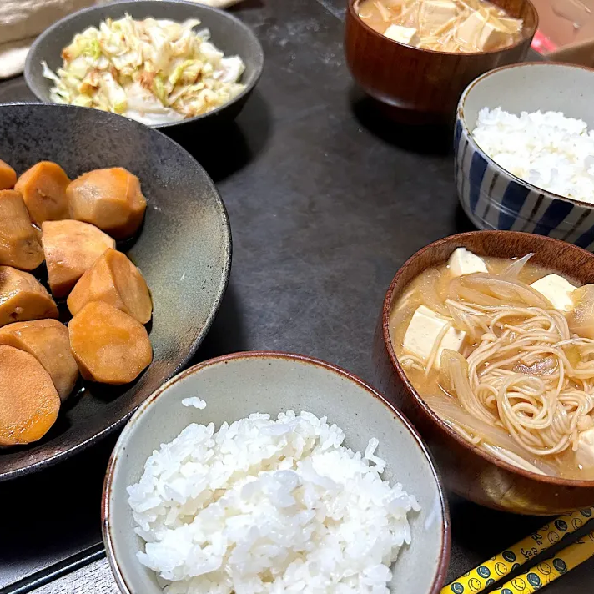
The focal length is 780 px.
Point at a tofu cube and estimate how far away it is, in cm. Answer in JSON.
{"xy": [430, 334], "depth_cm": 34.2}
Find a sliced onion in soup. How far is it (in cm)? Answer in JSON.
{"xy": [496, 291], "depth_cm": 35.4}
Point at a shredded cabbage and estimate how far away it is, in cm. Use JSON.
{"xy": [146, 71], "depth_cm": 54.2}
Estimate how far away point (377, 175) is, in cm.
52.2
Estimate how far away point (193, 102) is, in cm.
53.6
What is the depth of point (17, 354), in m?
0.356
